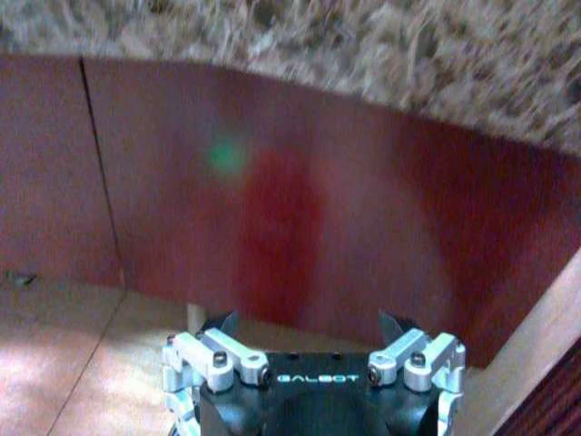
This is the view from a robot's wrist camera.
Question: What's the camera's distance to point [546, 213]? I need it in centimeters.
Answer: 42.4 centimeters

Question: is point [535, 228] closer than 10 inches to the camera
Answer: no

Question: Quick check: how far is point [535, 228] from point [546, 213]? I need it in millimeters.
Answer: 22 millimeters

